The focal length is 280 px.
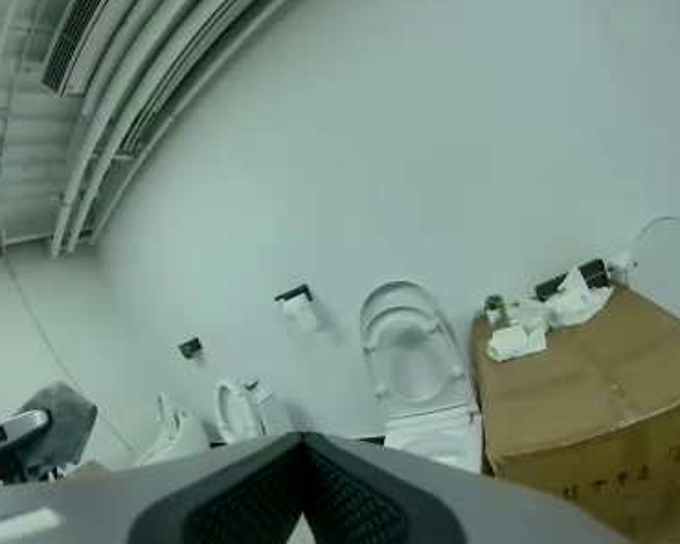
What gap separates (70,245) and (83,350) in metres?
1.050

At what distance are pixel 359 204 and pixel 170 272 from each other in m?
1.553

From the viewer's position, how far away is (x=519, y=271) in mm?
1094

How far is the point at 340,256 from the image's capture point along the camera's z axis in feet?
4.558

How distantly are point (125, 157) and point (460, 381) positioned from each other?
8.133ft

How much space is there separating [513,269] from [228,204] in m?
1.540

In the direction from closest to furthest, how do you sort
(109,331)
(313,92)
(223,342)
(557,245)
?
1. (557,245)
2. (313,92)
3. (223,342)
4. (109,331)

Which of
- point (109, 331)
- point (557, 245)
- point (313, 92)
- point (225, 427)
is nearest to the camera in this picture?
point (557, 245)

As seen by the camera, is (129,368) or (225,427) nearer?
(225,427)

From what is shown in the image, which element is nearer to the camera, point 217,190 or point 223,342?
point 217,190

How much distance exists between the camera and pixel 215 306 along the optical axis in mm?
1787

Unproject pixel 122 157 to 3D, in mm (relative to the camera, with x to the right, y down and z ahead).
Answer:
(-1568, -883, 1629)

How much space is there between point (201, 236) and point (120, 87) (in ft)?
3.369

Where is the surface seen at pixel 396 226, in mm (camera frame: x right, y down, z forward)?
(256, -207, 1265)

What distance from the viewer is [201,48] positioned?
128.1 cm

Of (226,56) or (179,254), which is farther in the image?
(179,254)

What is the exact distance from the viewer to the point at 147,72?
3.814ft

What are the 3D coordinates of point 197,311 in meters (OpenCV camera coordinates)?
(-1.047, 0.282, 1.873)

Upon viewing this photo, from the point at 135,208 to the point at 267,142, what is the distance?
1.418 meters

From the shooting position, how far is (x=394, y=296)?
1.085 m

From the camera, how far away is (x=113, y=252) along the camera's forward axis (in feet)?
7.262

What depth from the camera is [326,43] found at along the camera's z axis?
3.900ft

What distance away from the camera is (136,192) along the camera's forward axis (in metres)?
1.907
